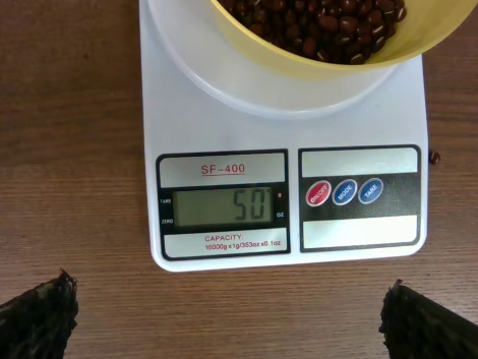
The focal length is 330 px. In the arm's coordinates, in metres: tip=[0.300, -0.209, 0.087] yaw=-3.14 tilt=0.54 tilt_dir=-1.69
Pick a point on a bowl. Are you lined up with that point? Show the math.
Bowl: pixel (438, 32)
Where the gripper would land: (222, 259)
Gap right in the picture ≈ 0.074 m
Gap up in the picture ≈ 0.090 m
Picture right, in the arm's axes = (cos(yaw), sin(yaw)) = (cos(-3.14), sin(-3.14)) = (-1.000, -0.002)
Picture up, in the arm's axes = (-sin(yaw), cos(yaw)) = (0.002, -1.000)
Move = gap right × picture right + gap up × picture up = 0.074 × (-1.000, -0.002) + 0.090 × (0.002, -1.000) = (-0.074, -0.090) m
Goal = tip + move = (0.300, -0.209) + (-0.074, -0.090) = (0.226, -0.299) m
Distance to move = √((-0.074)² + (-0.090)²) = 0.117 m
Lined up (within 0.02 m)? 0.117 ≥ 0.02, so no
